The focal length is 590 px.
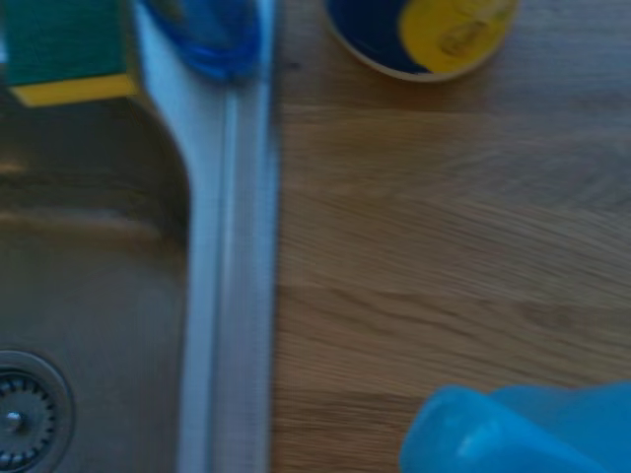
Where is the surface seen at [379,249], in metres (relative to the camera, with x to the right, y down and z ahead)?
(0.029, 0.005, 0.311)

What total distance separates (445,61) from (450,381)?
16.4 cm

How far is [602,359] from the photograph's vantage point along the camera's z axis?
0.980 ft

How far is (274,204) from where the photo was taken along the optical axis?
1.032ft

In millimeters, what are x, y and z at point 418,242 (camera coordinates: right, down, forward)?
(50, 2, 312)

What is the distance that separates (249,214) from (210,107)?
0.07 meters

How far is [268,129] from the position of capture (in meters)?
0.33

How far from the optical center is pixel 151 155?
1.031ft

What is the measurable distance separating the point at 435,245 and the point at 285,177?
88 millimetres

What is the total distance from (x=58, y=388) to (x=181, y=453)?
0.225 ft

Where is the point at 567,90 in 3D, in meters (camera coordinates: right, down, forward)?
(0.135, -0.083, 0.331)

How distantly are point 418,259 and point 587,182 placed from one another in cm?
10.1

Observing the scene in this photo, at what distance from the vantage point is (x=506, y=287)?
0.31 m

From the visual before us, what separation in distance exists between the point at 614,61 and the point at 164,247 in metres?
0.27

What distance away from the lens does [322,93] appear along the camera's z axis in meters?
0.33

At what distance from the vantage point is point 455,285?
1.006ft

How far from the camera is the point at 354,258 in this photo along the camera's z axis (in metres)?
0.31

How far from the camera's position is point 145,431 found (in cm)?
28.5
